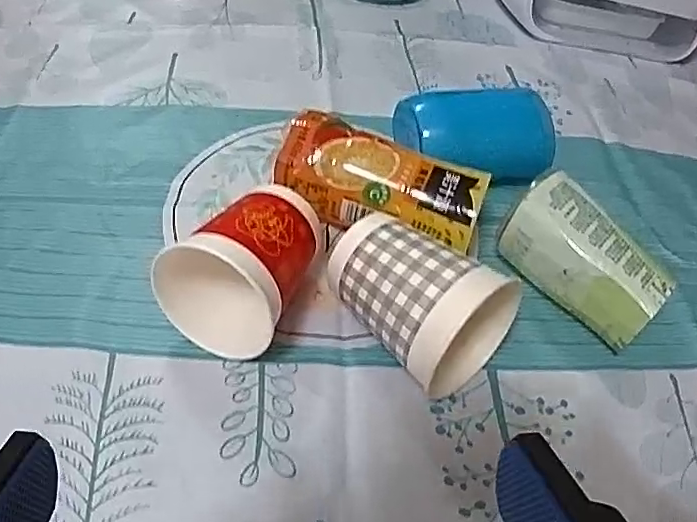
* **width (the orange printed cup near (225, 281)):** 0.061m
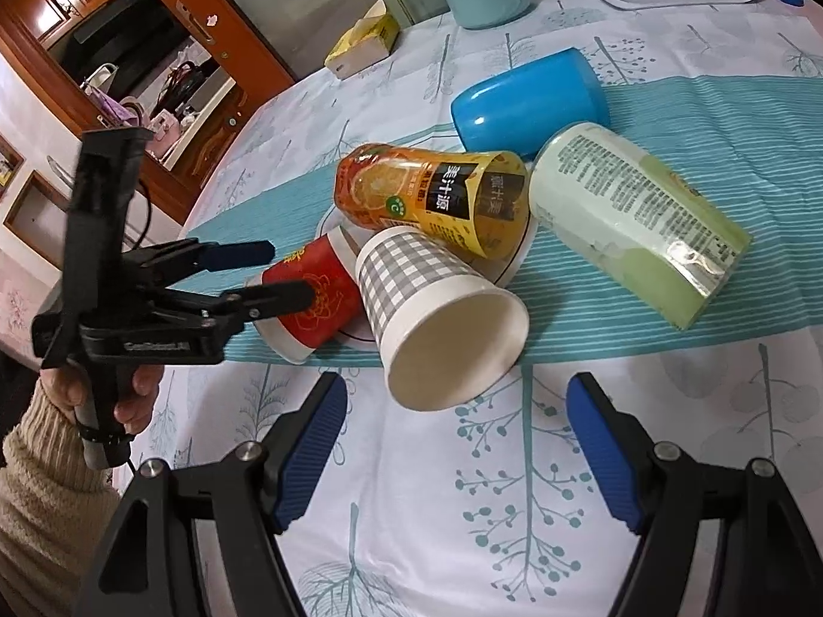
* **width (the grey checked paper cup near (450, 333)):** 0.061m
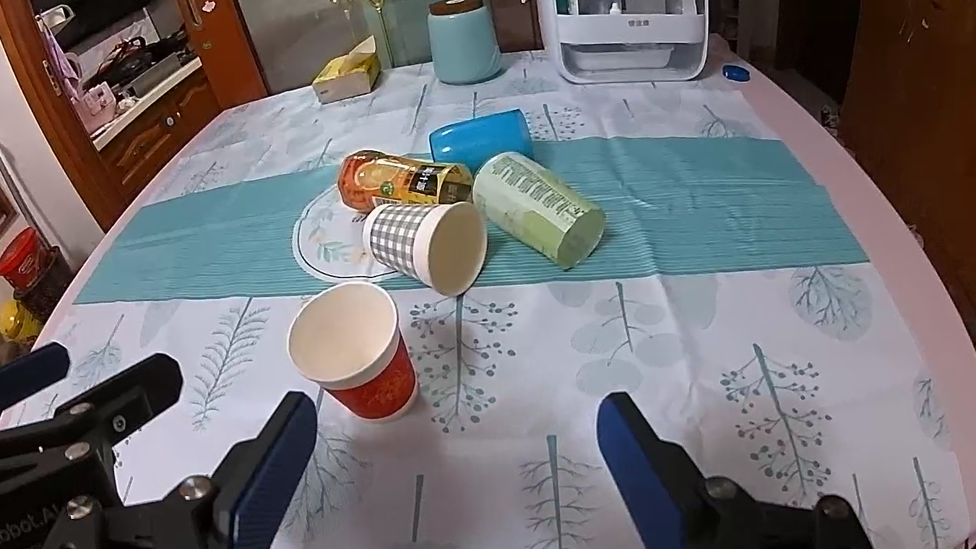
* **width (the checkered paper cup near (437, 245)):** 0.059m
